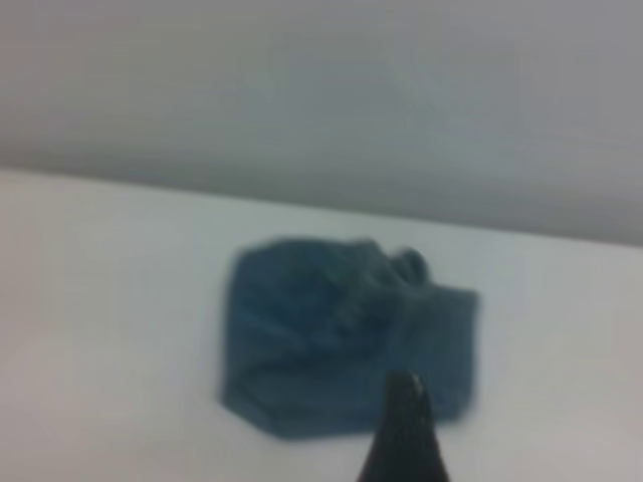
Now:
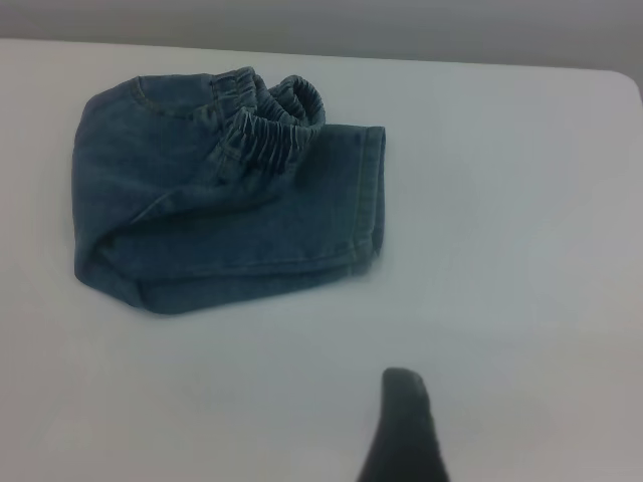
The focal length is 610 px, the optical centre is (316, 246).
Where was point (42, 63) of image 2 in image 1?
[199, 216]
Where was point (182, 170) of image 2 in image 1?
[312, 319]
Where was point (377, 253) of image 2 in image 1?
[471, 406]
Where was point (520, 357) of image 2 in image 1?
out of view
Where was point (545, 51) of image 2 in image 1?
[626, 230]
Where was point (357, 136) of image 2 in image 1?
[457, 300]
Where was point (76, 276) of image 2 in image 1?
[222, 400]
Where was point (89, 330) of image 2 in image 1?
[229, 448]
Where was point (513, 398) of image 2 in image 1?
out of view
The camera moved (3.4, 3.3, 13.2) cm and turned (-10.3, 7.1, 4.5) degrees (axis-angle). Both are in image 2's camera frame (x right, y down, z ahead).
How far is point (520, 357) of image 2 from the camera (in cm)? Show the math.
Match in image 1: out of view, so can't triangulate
Depth by eye ≈ 49.9 cm
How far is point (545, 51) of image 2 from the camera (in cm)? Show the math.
Match in image 1: (626, 230)
Lens distortion: small
With the camera's turn undone = (626, 230) rotated by (10.3, -7.1, -4.5) degrees = (536, 101)
Shift in y = 101 - 51 = 50 px
Pixels from centre = 101 - 246 = -145 px
Depth = (focal length * move down - pixels from centre * move ahead) / shift = (610 * 3.3 - (-145) * 13.2) / 50 = (2013 - (-1914)) / 50 = 3927 / 50 = 78.5 cm
